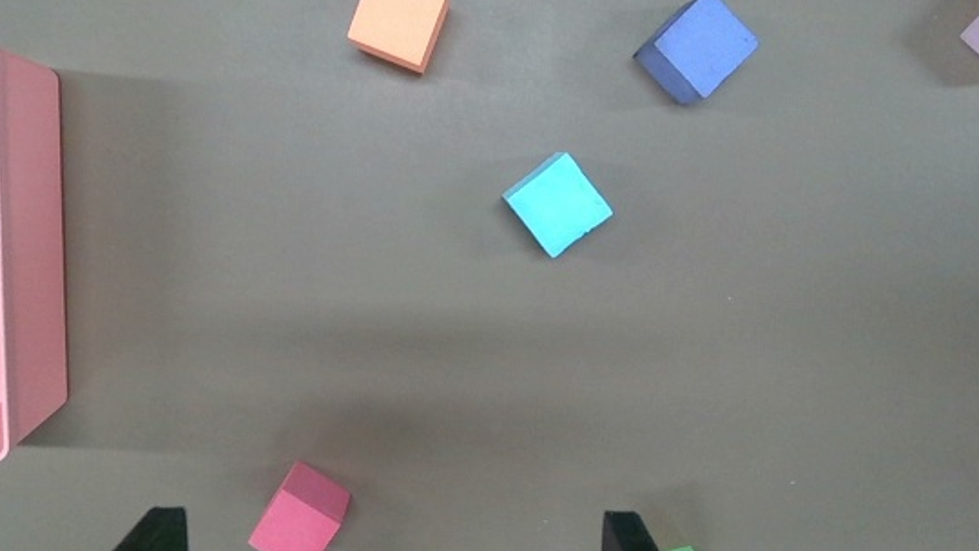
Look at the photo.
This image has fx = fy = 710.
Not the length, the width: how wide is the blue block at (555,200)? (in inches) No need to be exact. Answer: About 2 inches across.
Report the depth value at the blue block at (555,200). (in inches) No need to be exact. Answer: It's about 22 inches away.
